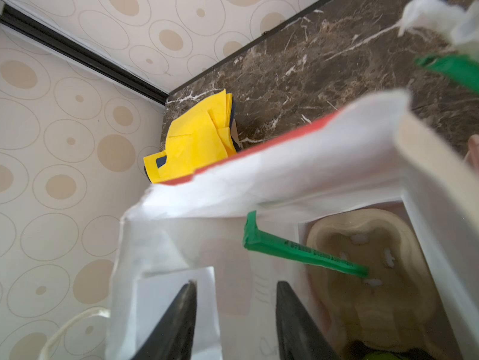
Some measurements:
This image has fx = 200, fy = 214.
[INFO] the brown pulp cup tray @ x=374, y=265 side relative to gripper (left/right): right
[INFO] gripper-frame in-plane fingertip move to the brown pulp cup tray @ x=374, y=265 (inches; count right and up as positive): [6.3, -3.9]
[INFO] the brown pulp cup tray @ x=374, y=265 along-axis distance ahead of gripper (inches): 4.1
